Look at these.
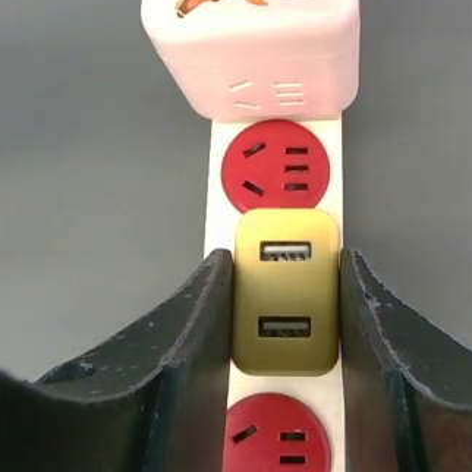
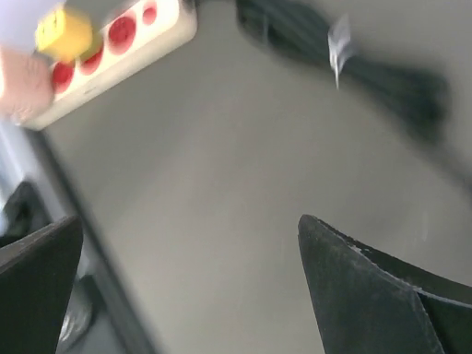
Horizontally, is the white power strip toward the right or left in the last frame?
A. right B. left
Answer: B.
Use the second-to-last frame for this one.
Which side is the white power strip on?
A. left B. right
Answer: B.
